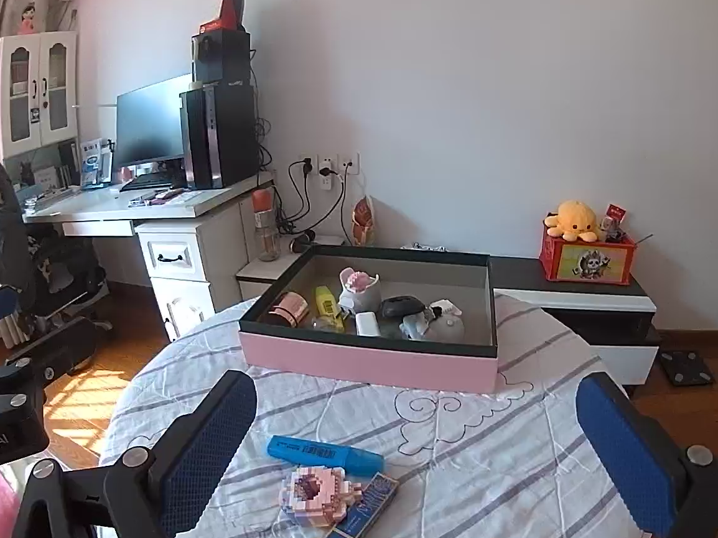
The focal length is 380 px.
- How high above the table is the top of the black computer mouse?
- 7.6cm
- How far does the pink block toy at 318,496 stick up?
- 2.4cm
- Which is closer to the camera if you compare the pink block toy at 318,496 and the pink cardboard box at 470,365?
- the pink block toy
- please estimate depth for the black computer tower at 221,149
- 117.2cm
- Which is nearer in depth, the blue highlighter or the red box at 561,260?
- the blue highlighter
